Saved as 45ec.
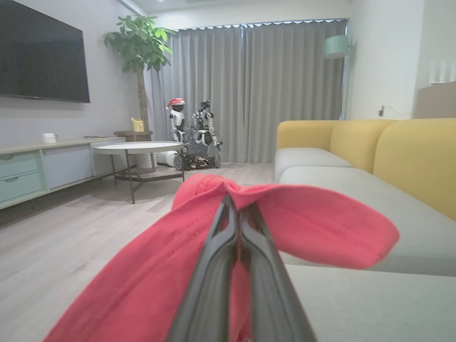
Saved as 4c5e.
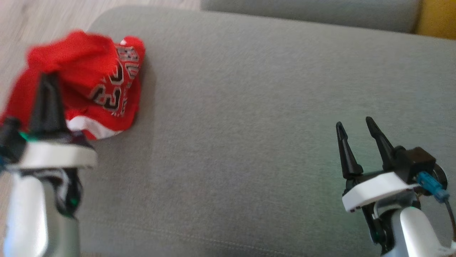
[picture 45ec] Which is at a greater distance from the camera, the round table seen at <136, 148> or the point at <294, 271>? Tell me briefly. I think the round table seen at <136, 148>.
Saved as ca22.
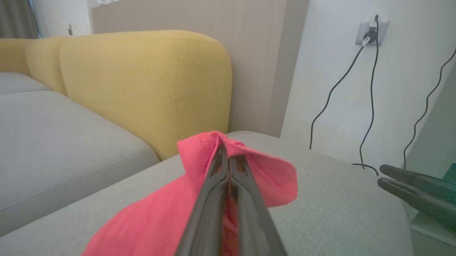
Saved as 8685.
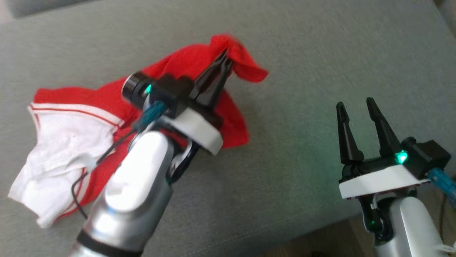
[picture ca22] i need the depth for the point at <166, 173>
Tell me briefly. About 0.37 metres.
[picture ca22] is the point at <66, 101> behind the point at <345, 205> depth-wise yes
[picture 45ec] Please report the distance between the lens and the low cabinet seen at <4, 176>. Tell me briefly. 1.52 metres, roughly.
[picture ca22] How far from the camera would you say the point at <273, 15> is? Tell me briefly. Roughly 0.57 metres.
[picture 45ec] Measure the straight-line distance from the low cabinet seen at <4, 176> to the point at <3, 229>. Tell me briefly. Somewhere around 0.36 metres.
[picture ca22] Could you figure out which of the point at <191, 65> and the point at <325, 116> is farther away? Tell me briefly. The point at <325, 116>, it's more distant.
